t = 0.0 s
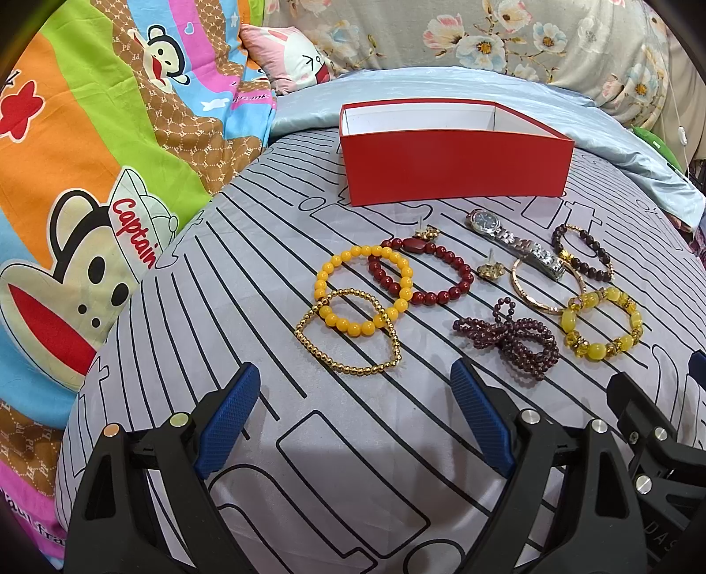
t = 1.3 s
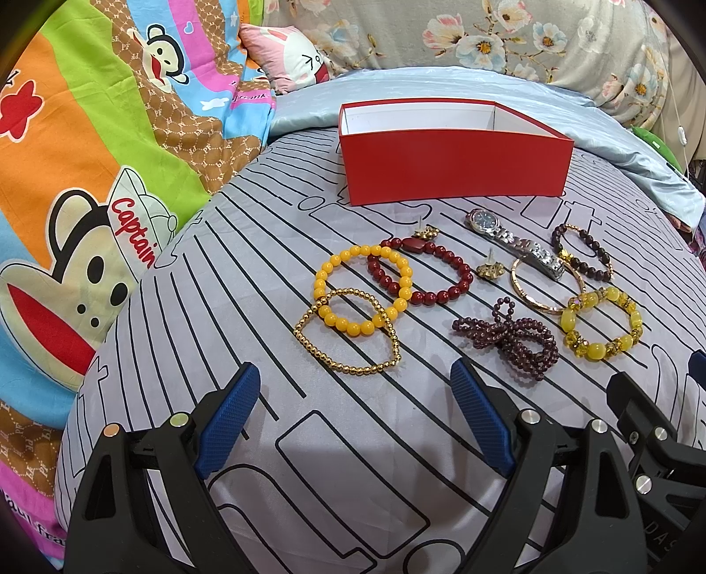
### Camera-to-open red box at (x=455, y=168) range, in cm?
about 20.3 centimetres

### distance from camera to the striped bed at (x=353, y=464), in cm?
about 10.1 centimetres

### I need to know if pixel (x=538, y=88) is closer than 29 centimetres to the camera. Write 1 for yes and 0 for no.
0

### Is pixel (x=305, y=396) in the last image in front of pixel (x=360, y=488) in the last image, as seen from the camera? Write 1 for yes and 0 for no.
0

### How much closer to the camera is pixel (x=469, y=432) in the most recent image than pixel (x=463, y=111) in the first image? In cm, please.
20.4 centimetres

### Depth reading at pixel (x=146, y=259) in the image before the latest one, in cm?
about 23.0 centimetres

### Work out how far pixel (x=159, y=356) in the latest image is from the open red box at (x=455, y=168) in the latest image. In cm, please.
about 27.1 centimetres

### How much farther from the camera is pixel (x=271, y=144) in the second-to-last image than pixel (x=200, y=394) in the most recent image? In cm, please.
33.0 centimetres

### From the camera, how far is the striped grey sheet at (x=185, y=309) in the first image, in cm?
about 17.7 centimetres

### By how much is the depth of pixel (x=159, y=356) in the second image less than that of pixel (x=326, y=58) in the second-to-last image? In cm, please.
72.4 centimetres

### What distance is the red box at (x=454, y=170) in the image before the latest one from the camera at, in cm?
about 20.4 centimetres

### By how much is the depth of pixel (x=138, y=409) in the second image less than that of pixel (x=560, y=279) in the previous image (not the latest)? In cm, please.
3.0 centimetres

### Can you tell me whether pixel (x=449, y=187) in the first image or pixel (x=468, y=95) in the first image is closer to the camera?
pixel (x=449, y=187) in the first image

